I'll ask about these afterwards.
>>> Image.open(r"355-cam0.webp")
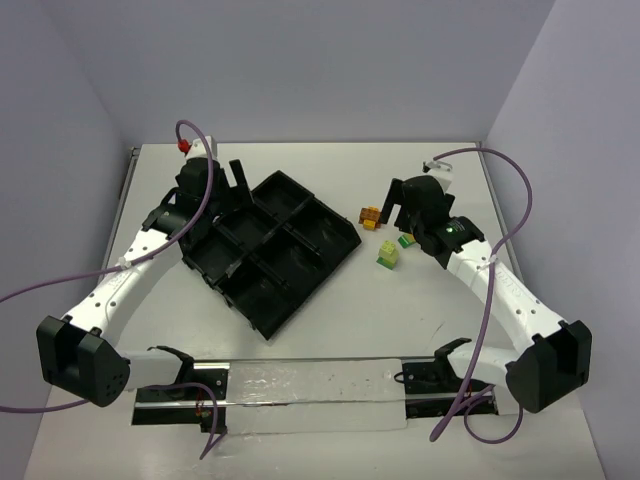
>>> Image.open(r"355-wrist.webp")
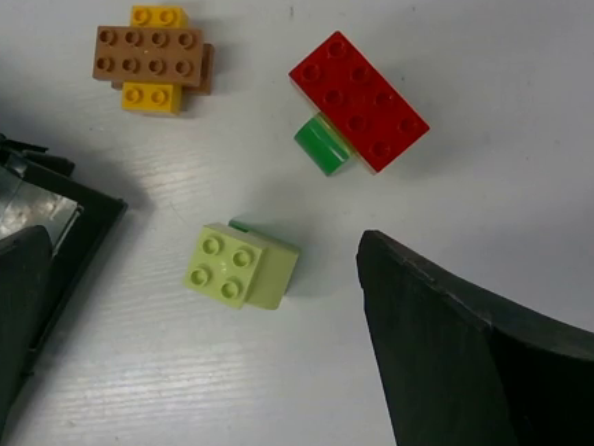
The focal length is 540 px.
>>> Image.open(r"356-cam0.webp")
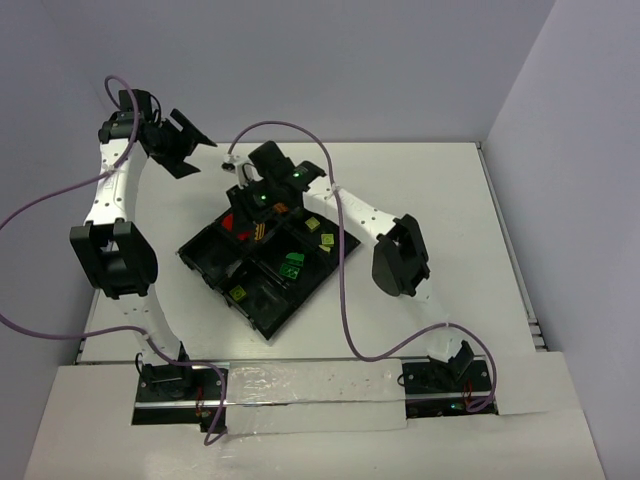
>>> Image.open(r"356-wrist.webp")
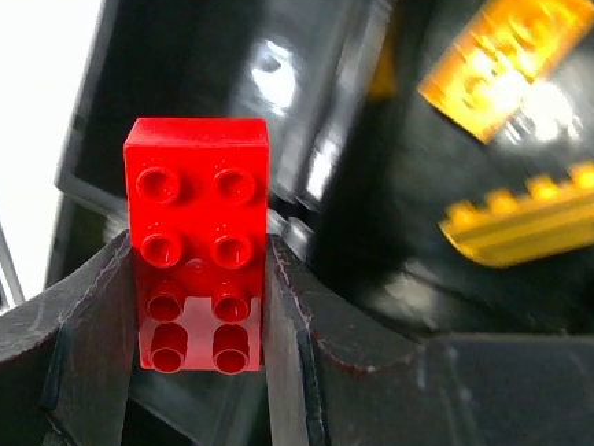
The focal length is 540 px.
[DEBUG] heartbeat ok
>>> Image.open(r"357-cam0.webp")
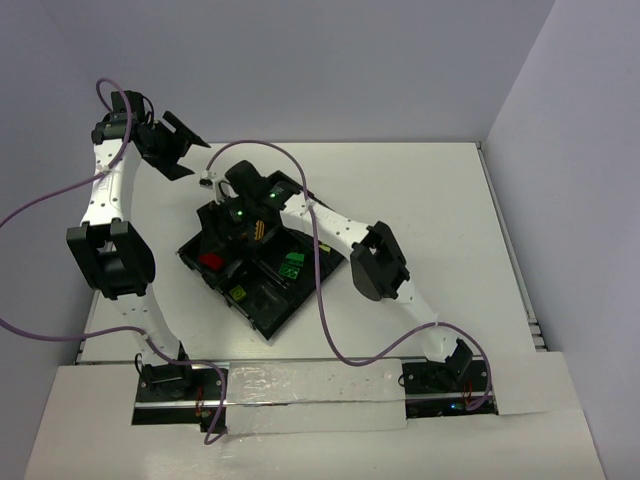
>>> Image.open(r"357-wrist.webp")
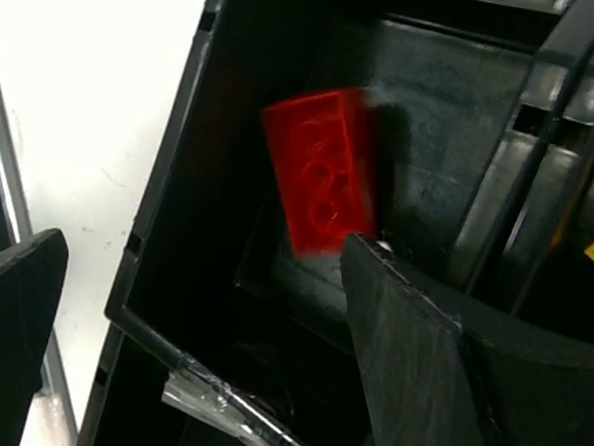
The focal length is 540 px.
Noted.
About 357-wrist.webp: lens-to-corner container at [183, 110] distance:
200 millimetres
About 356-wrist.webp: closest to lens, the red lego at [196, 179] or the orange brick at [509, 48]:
the red lego
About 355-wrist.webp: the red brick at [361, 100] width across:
31 millimetres
